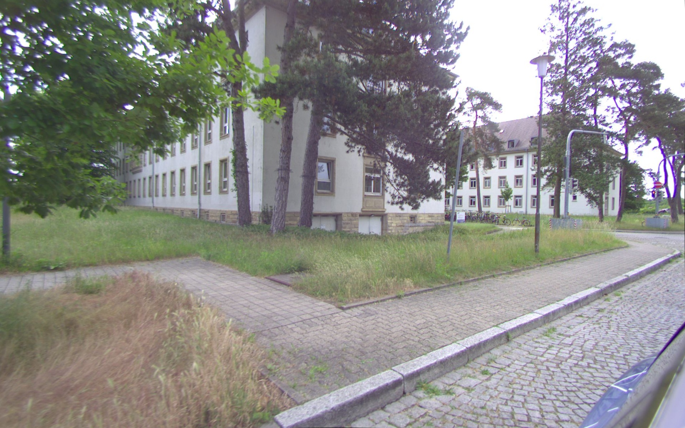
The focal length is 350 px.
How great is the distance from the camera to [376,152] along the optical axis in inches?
783

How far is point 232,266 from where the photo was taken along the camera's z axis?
7628mm

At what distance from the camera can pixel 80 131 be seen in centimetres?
289

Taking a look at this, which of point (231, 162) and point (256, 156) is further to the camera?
point (256, 156)

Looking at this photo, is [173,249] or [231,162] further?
[231,162]

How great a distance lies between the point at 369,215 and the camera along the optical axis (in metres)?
24.2

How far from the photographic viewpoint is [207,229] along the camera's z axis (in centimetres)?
1441

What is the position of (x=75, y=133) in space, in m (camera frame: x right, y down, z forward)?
(-2.14, -0.60, 2.89)

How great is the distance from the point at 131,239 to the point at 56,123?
899cm

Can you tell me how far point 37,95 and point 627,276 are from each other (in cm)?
1036

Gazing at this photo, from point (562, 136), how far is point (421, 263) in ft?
116

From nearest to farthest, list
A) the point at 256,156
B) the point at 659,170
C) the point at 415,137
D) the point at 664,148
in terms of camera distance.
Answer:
1. the point at 415,137
2. the point at 256,156
3. the point at 664,148
4. the point at 659,170

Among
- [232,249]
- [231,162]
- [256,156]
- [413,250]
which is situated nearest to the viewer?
[413,250]

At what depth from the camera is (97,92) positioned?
366 cm

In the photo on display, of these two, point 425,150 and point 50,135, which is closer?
point 50,135

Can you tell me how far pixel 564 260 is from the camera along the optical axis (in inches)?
378

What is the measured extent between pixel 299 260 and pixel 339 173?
50.1 ft

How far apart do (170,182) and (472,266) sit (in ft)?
101

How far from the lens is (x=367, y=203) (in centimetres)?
2346

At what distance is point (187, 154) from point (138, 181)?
18504mm

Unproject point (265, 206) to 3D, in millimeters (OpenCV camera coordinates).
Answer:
(-3821, -163, 18684)

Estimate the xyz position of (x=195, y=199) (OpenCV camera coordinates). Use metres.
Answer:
(-10.72, -0.78, 26.70)

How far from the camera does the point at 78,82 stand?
2.92 meters
